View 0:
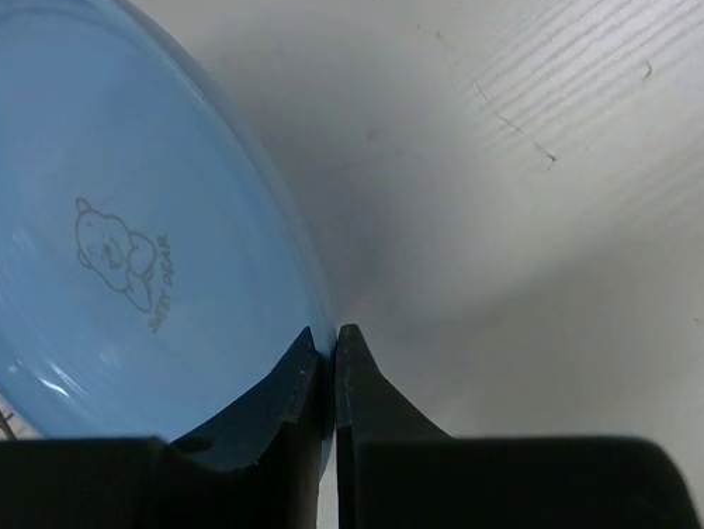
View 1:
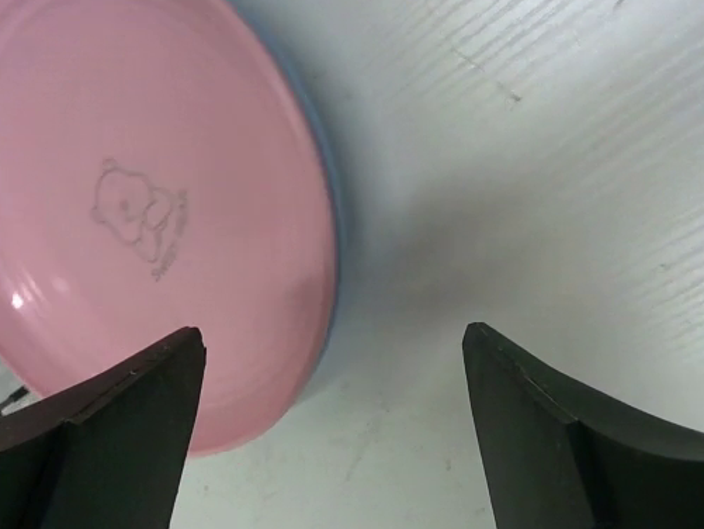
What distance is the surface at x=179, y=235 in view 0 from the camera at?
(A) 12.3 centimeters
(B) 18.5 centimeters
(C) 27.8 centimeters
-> (B) 18.5 centimeters
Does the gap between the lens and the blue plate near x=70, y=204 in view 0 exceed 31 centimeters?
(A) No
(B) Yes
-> (A) No
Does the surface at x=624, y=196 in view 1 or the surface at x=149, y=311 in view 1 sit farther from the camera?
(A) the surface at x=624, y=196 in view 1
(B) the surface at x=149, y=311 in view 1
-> (B) the surface at x=149, y=311 in view 1
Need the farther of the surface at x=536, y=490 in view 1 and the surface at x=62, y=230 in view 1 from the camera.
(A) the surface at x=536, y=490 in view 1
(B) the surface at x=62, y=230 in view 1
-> (B) the surface at x=62, y=230 in view 1
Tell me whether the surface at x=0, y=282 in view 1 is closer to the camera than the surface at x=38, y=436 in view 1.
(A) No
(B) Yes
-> (A) No
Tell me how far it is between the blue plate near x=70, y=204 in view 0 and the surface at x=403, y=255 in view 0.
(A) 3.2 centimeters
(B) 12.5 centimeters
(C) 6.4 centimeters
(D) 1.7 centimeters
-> (B) 12.5 centimeters
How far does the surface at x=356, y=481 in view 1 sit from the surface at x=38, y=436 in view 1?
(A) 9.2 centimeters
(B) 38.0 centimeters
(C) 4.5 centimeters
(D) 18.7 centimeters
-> (D) 18.7 centimeters
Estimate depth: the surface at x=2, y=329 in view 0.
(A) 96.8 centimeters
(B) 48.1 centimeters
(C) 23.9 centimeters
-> (C) 23.9 centimeters
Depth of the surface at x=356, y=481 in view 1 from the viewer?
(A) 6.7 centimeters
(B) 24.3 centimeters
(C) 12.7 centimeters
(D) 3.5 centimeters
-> (B) 24.3 centimeters
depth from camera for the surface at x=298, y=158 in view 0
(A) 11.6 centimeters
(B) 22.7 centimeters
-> (B) 22.7 centimeters
